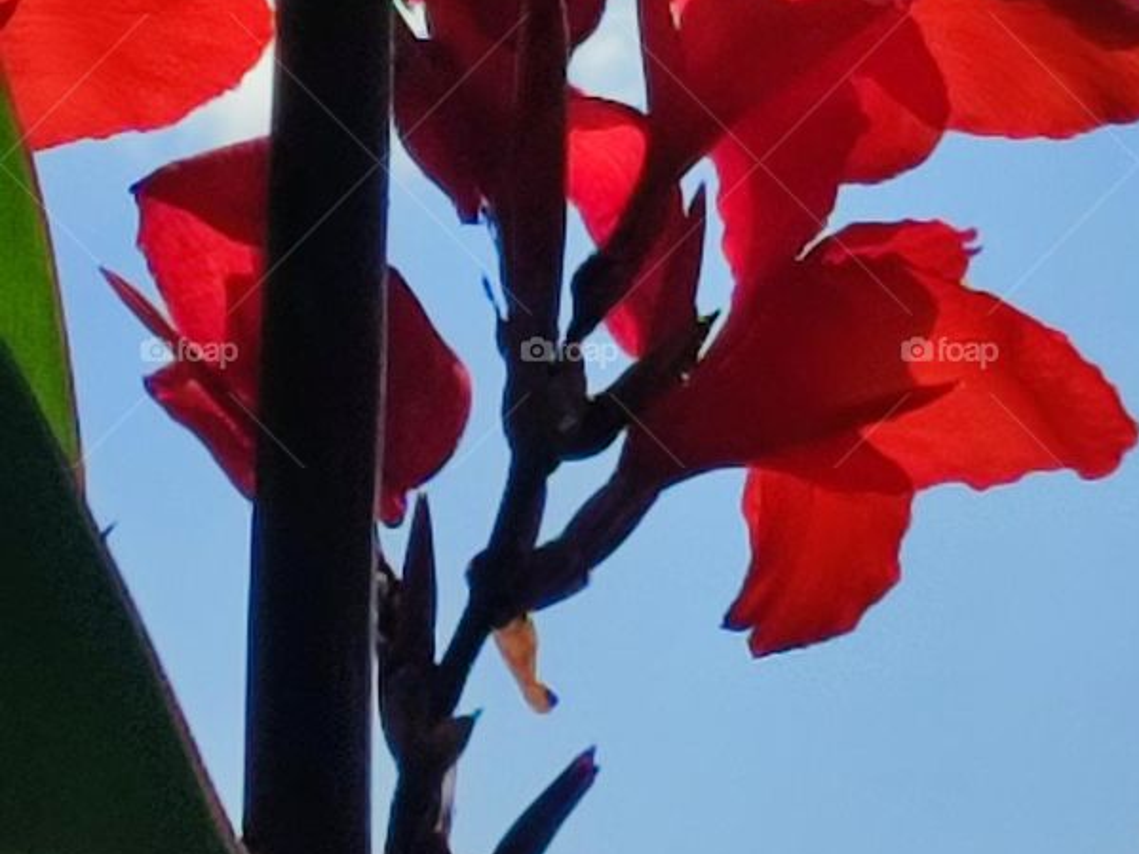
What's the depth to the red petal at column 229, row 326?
Approx. 67.4 centimeters.
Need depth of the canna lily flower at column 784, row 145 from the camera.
Approx. 67.7 centimeters.
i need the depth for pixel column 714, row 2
Approx. 67.5 centimeters.
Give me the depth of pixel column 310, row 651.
Approx. 53.6 centimeters.
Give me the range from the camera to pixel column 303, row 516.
Approx. 54.0 centimeters.
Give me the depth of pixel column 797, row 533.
Approx. 70.6 centimeters.
